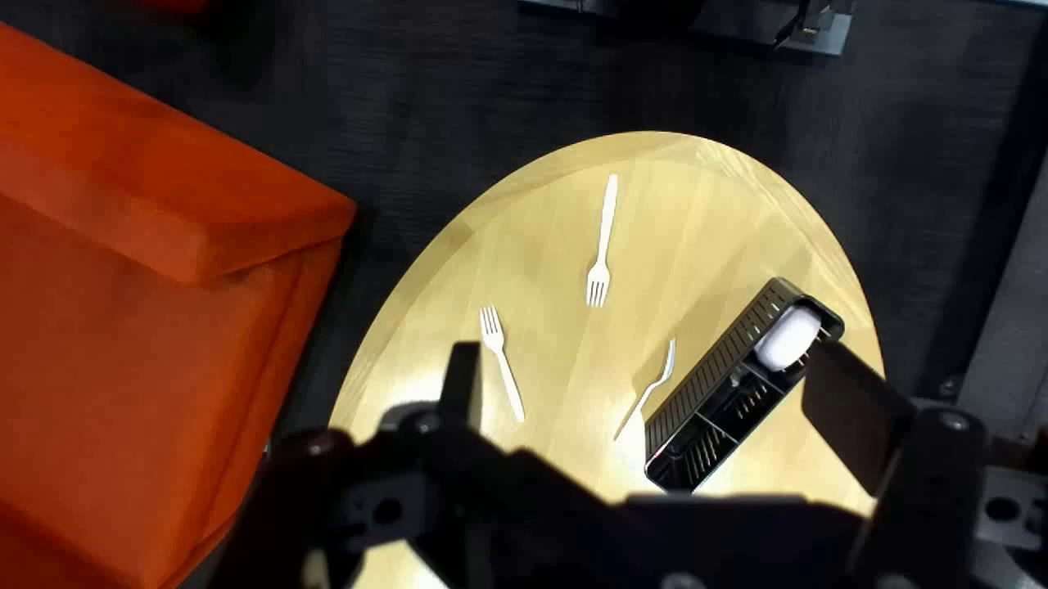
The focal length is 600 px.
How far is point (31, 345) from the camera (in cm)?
93.8
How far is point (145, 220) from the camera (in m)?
0.687
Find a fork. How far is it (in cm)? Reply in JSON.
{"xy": [503, 361], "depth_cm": 76.9}
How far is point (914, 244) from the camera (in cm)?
118.9
